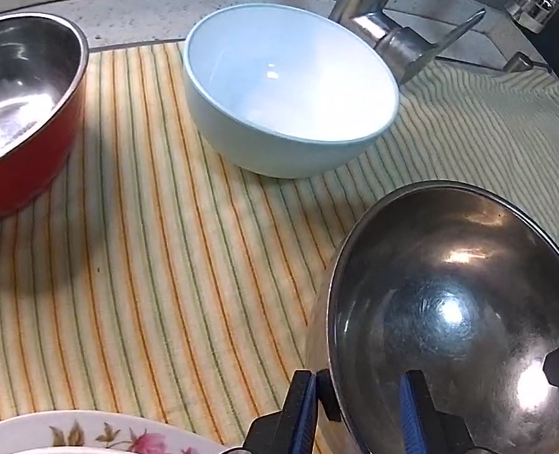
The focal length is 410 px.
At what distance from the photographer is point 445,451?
7.1 cm

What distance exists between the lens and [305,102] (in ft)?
0.722

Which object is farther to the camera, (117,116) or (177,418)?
(117,116)

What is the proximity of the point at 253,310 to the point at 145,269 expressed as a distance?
5.1 centimetres

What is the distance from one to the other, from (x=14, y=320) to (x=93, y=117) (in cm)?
11.5

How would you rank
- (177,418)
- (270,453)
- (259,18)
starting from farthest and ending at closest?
1. (259,18)
2. (177,418)
3. (270,453)

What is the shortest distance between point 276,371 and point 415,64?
0.785ft

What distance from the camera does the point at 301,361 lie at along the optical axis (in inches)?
6.70

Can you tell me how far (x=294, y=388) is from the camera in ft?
0.350

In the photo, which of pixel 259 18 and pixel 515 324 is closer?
pixel 515 324

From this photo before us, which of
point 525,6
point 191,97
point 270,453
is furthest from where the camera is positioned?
point 525,6

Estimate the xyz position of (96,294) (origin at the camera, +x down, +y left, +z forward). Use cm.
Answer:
(2.6, 8.0, 16.0)

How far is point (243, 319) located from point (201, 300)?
0.79 inches

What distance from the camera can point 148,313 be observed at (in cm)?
16.3

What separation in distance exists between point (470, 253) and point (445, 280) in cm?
1.9

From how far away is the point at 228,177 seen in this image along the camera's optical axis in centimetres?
20.8

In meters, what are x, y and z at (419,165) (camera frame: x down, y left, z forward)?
(-0.043, -0.091, 0.258)

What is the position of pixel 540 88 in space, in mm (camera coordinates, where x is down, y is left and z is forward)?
(-173, -291, 383)

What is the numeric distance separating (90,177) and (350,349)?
146mm

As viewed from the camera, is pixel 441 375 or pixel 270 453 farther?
pixel 441 375

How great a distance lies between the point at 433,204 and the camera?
16.7 cm

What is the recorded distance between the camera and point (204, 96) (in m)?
0.155

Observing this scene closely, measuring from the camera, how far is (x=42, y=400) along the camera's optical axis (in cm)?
13.4
